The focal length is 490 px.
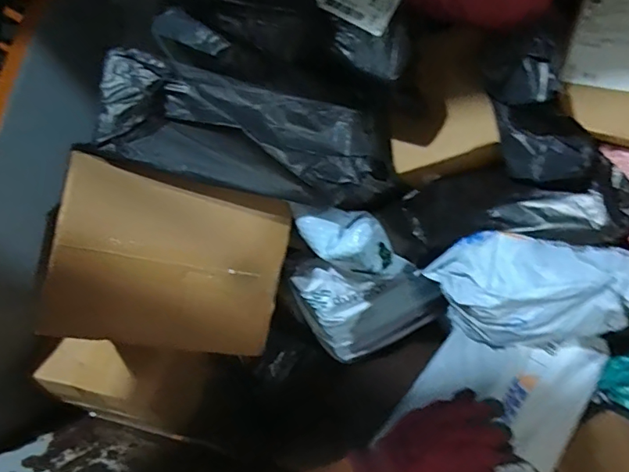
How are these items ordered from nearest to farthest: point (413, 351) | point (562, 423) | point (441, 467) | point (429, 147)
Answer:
point (441, 467)
point (562, 423)
point (429, 147)
point (413, 351)

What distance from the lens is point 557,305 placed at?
495mm

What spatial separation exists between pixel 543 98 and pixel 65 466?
0.717m

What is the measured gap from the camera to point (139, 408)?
0.643 metres

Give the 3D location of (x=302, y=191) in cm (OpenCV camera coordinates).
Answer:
(-1.4, -5.2, 56.3)

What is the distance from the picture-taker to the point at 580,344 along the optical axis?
534 millimetres

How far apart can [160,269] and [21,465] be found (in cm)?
33.4

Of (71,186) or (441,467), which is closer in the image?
(441,467)

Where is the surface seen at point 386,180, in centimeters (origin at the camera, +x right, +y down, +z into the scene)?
(11.3, -8.7, 76.5)

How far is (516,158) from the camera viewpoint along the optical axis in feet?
1.834

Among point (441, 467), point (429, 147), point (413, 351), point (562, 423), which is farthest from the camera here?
point (413, 351)

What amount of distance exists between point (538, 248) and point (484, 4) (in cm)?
31.1

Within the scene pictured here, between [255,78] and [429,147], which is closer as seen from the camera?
[255,78]

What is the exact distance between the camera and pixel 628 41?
0.515 metres

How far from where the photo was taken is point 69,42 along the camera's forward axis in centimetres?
75.5

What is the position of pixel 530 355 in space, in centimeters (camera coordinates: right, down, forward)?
(23.6, 13.1, 53.0)

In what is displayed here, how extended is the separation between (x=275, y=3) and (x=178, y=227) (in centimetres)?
26.2

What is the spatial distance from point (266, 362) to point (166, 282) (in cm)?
25.9

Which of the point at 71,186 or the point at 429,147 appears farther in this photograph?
the point at 429,147

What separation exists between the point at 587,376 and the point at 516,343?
9.1 cm

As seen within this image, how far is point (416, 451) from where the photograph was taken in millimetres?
445

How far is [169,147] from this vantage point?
52.9 cm

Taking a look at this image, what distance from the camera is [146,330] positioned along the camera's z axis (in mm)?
564
